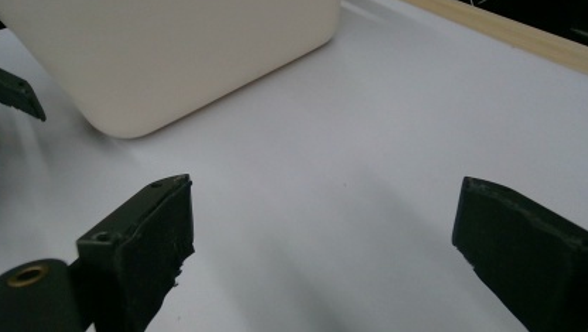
The point at [293, 153] further away than the point at [561, 276]? -> Yes.
How much farther off is the point at [290, 141] than the point at [551, 294], in inches? Round it. Leave out the unit. -> 7
How far away does the point at [23, 253] sit from the point where this was shot, in inches? Round it. Leave out the unit. -> 7
Which is nearest the camera out of the point at [358, 115] and the point at [61, 236]? -> point at [61, 236]
In three-dimensional space, how far apart are the point at [61, 236] and the point at [551, 294], in inches? Round it. Leave out the unit. -> 10
Not the pixel distance, the real one: how far is the point at [23, 253] from the point at [293, 153], in inches? Round it. Leave out the unit. -> 7
